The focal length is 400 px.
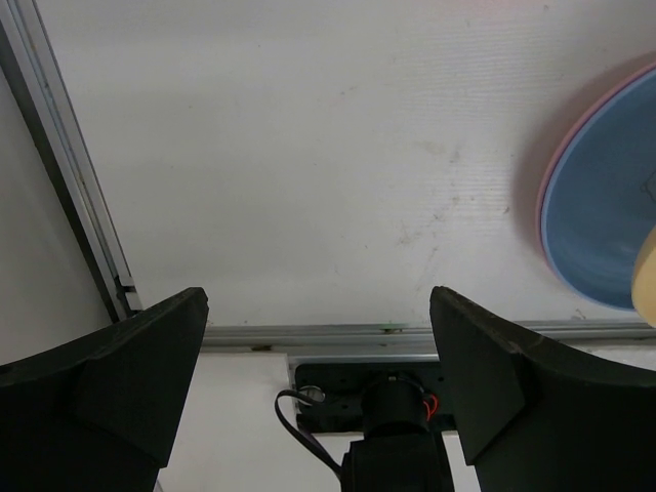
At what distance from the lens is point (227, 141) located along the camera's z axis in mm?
301

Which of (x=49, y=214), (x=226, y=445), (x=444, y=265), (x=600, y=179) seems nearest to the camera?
(x=600, y=179)

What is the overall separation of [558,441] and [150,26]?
1.025ft

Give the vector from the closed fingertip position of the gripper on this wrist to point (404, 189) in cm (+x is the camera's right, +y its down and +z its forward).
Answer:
(6.3, -6.5, 16.5)

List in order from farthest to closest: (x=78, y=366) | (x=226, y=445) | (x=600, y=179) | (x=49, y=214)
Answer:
(x=226, y=445) → (x=49, y=214) → (x=600, y=179) → (x=78, y=366)

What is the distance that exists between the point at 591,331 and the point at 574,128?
21.3 cm

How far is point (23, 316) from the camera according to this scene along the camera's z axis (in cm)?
34.2

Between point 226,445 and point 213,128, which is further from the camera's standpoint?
point 226,445

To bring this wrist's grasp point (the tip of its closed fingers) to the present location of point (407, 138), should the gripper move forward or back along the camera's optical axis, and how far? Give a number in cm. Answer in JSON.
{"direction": "forward", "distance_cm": 14.6}

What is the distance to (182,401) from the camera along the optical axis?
0.411 ft

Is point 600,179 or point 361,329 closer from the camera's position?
point 600,179

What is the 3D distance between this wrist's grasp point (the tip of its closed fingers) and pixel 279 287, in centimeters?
22.0

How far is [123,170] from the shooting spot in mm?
316

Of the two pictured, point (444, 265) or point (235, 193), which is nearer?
point (235, 193)

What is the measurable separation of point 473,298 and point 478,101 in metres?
0.172

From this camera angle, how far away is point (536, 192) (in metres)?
0.312

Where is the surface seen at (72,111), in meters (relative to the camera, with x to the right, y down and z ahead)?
(-0.193, -0.105, 0.296)

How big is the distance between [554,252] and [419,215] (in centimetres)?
10.5

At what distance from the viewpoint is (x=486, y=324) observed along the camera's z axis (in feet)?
0.332

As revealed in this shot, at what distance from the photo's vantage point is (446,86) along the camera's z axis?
0.276 m

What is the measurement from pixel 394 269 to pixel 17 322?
0.323m

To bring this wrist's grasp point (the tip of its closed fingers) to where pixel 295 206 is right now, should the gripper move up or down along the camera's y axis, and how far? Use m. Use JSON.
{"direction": "up", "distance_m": 0.053}

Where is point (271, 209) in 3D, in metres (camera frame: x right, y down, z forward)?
(-0.049, -0.034, 0.327)

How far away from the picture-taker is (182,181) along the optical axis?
12.54 inches

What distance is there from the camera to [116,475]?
8.8cm

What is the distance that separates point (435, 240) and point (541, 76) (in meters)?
0.140

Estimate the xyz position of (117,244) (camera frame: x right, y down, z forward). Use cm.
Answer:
(-19.0, -0.7, 35.5)
